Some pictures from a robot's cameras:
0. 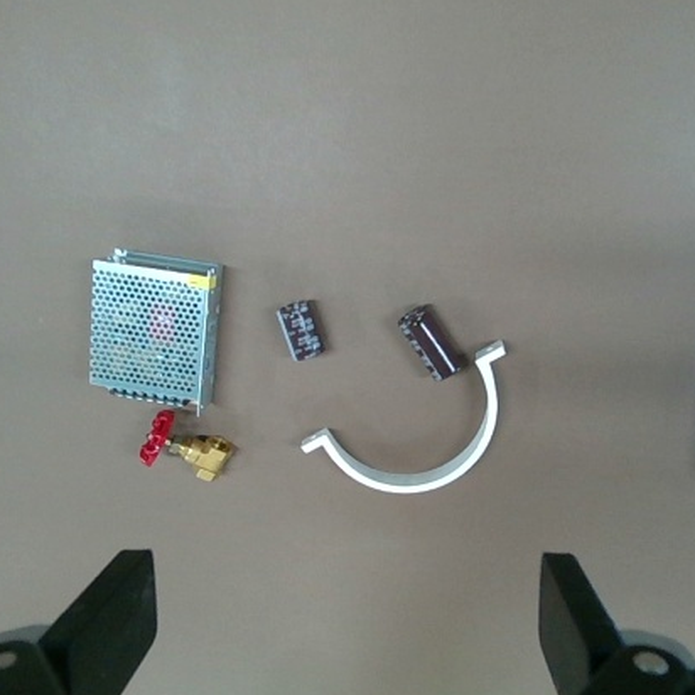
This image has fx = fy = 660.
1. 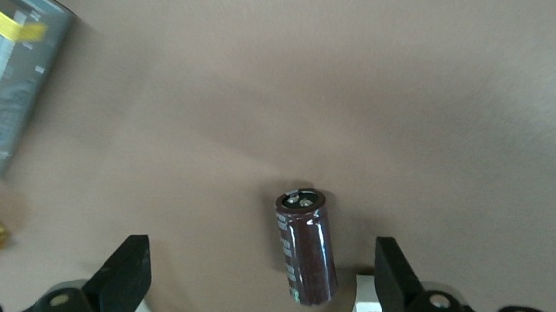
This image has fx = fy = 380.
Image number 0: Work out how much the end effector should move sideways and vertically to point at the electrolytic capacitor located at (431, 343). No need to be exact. 5 cm to the right, 3 cm up.
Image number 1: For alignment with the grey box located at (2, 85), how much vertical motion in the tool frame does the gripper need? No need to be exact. 7 cm up.
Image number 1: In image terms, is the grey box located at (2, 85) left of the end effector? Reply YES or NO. YES.
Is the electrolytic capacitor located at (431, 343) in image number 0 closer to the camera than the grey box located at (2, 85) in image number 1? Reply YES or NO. NO.
